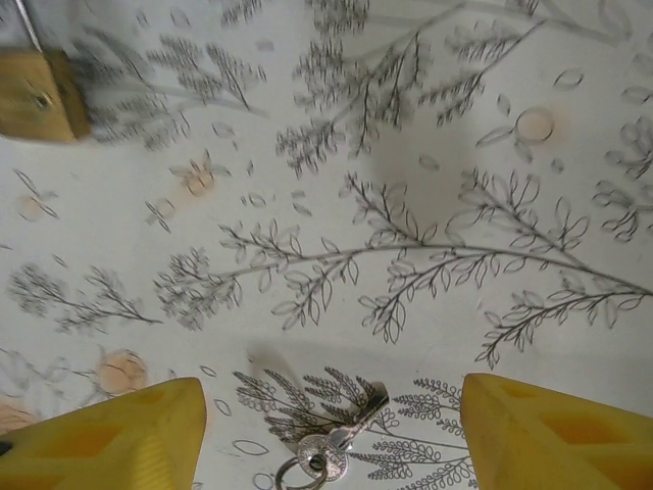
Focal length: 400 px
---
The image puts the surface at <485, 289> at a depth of 4.2 inches.
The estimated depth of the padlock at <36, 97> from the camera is 4.5 inches.
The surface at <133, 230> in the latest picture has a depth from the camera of 5.0 inches.
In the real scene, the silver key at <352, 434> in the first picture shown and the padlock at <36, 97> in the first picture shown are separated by 5.3 inches, point to point.
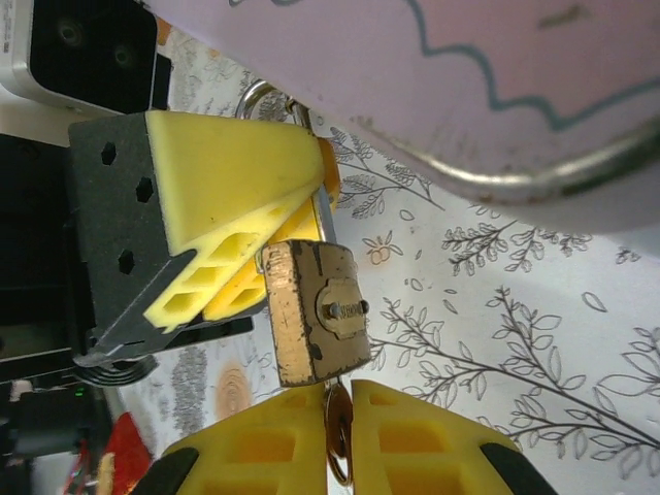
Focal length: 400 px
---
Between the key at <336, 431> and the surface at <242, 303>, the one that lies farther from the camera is the surface at <242, 303>.
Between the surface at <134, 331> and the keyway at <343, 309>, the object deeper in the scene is the surface at <134, 331>.
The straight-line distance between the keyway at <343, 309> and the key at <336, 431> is 0.9 inches.
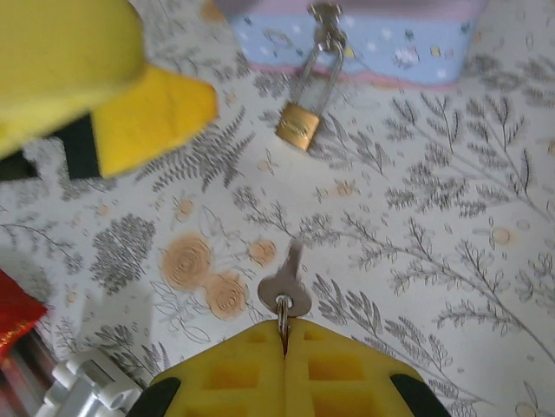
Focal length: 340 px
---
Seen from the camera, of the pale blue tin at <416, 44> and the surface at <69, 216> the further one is the surface at <69, 216>.
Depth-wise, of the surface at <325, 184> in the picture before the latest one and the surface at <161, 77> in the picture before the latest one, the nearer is the surface at <325, 184> in the picture before the latest one.
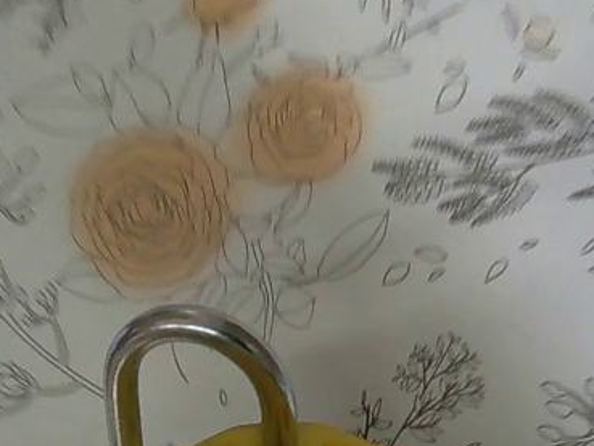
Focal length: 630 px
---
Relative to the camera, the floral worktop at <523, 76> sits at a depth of 5.6 inches.
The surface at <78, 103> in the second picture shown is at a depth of 5.4 inches.
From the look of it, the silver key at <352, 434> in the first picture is 4.6 inches from the camera.
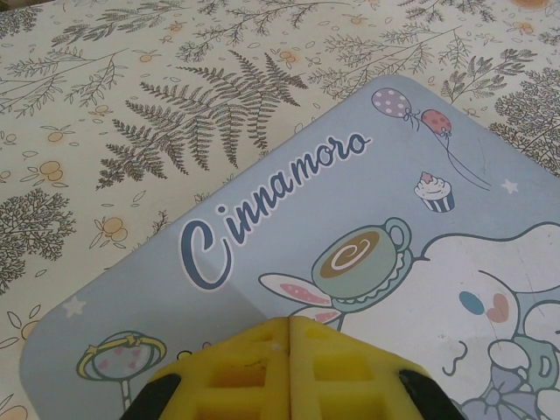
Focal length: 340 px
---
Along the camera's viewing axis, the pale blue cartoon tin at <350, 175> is 4.9 inches out.
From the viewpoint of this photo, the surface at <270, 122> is 9.1 inches away.
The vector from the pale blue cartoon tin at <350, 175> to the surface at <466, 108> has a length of 7.0 inches.
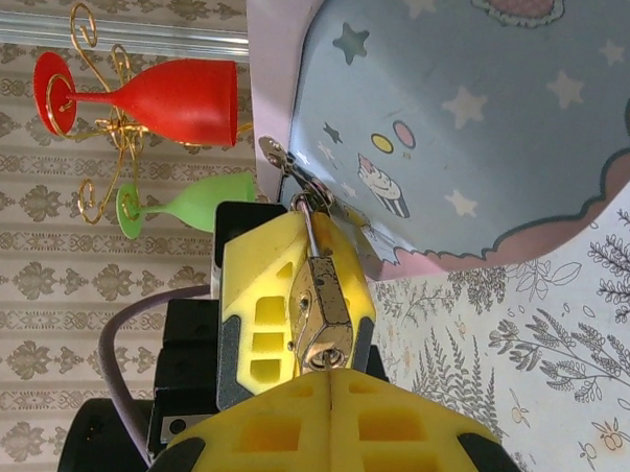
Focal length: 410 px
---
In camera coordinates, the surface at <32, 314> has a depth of 29.5 inches.
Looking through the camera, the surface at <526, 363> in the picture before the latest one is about 3.9 inches away.
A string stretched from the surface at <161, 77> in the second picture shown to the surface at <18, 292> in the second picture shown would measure 3.8 inches.
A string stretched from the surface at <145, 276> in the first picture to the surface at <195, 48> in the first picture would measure 2.9 inches.
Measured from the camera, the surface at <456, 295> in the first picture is 4.3 inches away.
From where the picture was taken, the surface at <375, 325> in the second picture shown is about 5.5 inches away.
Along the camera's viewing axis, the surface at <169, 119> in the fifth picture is 9.0 inches out.
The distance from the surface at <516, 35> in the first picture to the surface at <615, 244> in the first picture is 2.3 inches.
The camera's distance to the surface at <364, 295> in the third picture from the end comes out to 5.6 inches.
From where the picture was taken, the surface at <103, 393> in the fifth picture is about 4.0 inches away.
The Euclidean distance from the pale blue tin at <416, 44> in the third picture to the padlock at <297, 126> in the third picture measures 3.5 inches.
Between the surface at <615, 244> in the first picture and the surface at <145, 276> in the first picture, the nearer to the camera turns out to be the surface at <615, 244> in the first picture.
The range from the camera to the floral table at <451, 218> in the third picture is 8.1 inches.
